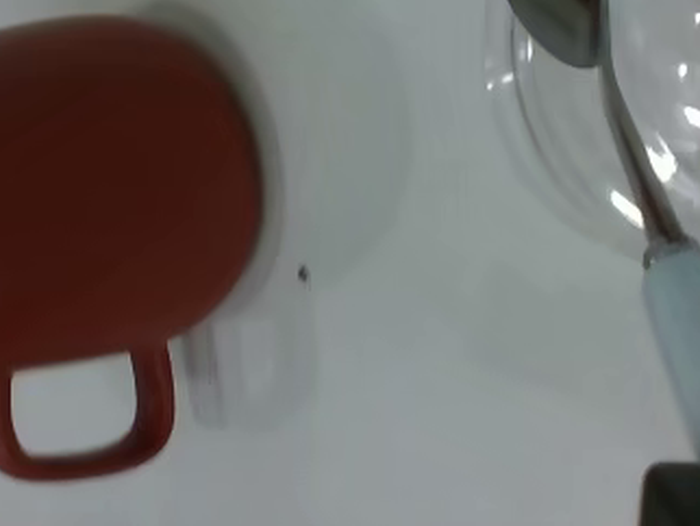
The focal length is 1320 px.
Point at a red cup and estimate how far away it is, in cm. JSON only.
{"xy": [46, 185], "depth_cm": 29.8}
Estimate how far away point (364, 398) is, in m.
0.334
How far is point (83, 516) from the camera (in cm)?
45.0
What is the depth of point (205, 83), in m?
0.335
